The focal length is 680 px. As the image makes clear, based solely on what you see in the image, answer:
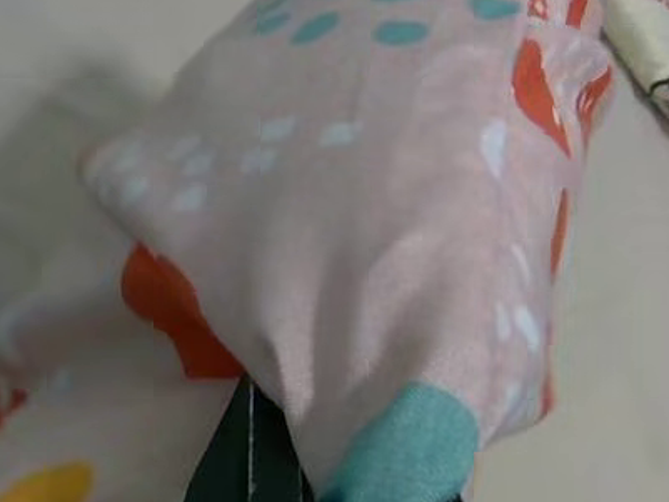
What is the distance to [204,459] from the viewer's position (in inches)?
2.90

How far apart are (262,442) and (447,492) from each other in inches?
0.81

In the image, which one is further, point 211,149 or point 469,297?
point 211,149

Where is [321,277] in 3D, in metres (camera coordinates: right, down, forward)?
(-0.002, 0.004, 0.090)

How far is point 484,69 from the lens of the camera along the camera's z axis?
0.145 metres

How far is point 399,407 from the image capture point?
7.1 cm

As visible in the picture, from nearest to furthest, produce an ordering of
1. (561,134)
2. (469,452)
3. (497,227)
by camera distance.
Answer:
(469,452) < (497,227) < (561,134)

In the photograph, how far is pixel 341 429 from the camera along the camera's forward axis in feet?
0.239

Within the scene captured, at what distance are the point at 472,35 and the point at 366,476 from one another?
0.115 meters

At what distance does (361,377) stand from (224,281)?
0.031 metres

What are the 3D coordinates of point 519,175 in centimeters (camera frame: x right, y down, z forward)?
(3.1, -1.3, 11.9)

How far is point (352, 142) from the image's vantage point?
118 mm

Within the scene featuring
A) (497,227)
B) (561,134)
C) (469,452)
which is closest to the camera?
(469,452)

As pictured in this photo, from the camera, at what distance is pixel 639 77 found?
0.936m

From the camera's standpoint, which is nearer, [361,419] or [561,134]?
[361,419]

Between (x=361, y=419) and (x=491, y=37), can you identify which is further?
(x=491, y=37)

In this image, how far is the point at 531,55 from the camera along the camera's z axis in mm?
156

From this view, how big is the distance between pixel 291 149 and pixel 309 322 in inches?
1.93

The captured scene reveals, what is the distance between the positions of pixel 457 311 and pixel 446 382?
0.47 inches

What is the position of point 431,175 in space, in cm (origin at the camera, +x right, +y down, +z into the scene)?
(1.4, -1.1, 10.5)

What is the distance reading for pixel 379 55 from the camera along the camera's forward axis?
0.470ft

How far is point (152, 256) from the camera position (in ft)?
0.395
